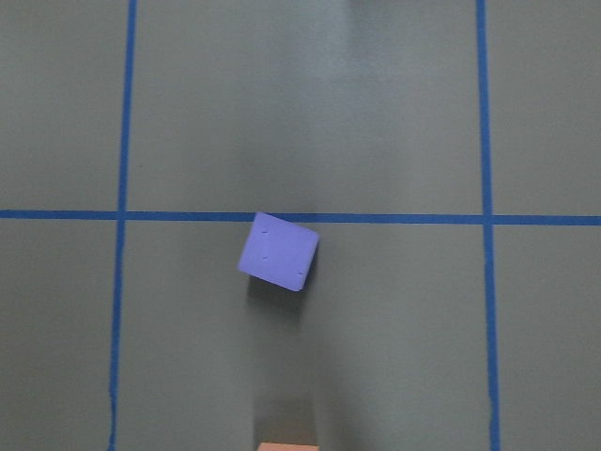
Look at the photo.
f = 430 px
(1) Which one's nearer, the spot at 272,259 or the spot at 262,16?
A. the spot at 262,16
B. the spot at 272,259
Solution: B
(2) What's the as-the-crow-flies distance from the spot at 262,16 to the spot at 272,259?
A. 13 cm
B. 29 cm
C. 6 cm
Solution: B
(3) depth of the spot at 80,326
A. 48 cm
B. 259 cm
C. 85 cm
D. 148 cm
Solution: A
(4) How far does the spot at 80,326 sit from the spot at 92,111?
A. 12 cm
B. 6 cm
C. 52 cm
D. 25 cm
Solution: D
